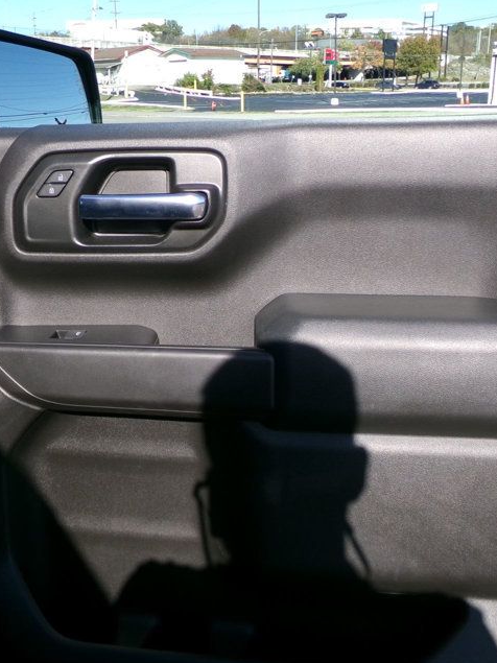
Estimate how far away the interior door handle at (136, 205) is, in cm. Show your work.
Opposite edges: (78, 206), (209, 206)
Actual size ≈ 14.2 cm
Size in pixels = 209 - 78 = 131 px
Focal length ≈ 740 px
Depth = focal length * actual size / size in pixels = 740 * 14.2 / 131 = 80.2 cm
